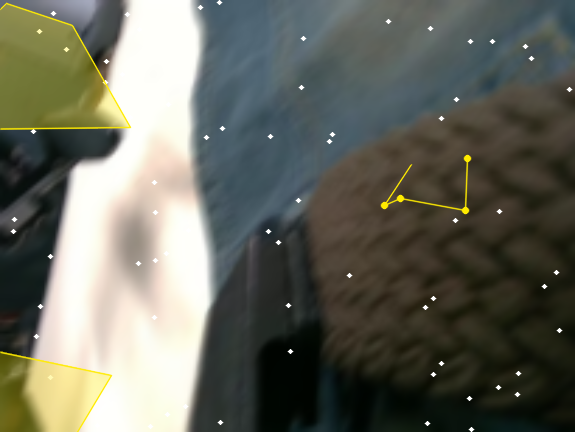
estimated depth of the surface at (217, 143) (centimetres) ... 19.7
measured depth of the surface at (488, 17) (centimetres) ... 9.4
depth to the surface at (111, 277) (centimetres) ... 34.8
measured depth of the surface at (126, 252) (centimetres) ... 33.0
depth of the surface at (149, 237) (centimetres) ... 29.2
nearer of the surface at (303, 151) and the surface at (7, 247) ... surface at (303, 151)
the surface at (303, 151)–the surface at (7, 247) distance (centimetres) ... 17.2
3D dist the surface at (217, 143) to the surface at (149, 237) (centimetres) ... 13.3
